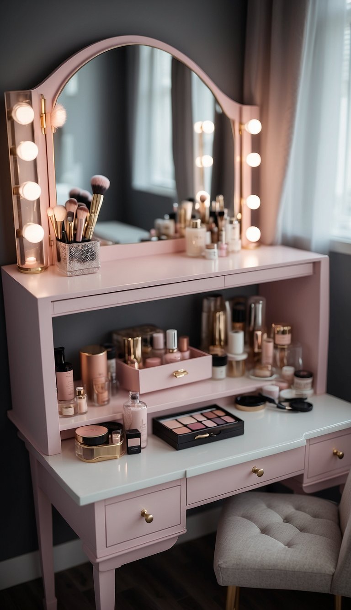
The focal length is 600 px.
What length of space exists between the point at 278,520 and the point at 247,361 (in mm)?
623

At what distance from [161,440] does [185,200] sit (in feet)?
2.69

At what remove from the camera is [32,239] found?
1778 millimetres

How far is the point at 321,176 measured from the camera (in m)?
2.07

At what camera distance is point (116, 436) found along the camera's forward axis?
166cm

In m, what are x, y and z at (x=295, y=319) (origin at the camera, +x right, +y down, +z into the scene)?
(0.43, 0.05, 2.18)

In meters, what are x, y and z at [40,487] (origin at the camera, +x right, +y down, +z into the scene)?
(-0.43, 0.58, 1.93)

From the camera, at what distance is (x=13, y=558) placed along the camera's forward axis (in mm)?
2119

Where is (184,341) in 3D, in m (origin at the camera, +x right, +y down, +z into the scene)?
(0.03, 0.12, 1.98)

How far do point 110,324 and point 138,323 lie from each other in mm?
111

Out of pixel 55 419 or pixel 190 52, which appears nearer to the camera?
pixel 55 419

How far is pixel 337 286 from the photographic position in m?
2.16

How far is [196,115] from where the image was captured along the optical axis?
2.05 m

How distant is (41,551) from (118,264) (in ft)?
3.20

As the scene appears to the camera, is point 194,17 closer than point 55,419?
No

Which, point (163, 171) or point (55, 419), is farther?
point (163, 171)

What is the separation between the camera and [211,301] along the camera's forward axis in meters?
2.15

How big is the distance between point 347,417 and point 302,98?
1.09 metres

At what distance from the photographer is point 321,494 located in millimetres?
2379

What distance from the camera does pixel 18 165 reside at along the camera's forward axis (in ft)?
5.76

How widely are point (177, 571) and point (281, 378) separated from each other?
0.81m
